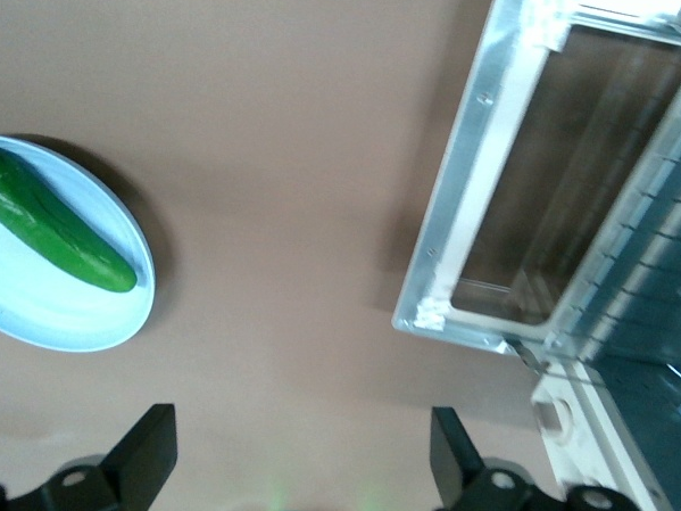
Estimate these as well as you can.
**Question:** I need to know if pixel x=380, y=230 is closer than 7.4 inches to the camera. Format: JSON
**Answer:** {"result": false}

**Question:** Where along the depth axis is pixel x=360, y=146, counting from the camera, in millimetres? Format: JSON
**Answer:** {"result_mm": 345}

